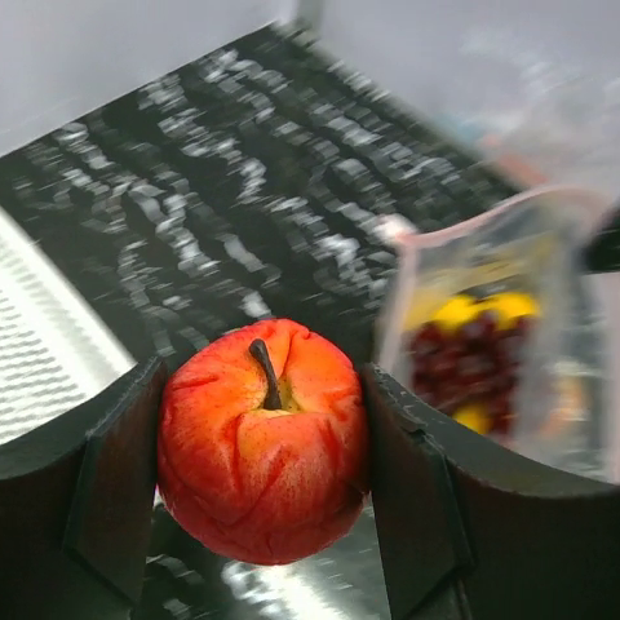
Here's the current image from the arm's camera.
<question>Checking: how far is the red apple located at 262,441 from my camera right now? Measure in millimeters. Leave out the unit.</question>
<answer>112</answer>
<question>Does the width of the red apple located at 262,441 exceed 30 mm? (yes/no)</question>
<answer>yes</answer>
